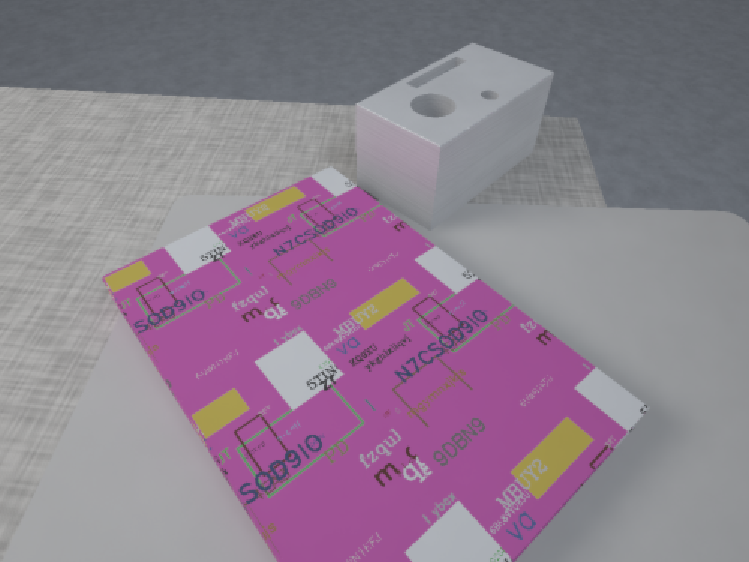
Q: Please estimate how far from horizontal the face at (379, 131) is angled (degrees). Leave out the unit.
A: 90
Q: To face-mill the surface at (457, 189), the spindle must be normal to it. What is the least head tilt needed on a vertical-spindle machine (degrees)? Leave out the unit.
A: 90
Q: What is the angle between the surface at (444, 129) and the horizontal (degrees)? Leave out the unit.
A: 0
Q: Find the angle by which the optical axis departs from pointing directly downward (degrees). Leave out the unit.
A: 41
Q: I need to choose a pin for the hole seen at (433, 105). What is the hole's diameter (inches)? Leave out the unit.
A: 1.2
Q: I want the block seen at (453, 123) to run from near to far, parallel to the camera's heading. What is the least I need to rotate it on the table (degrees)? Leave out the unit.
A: 43
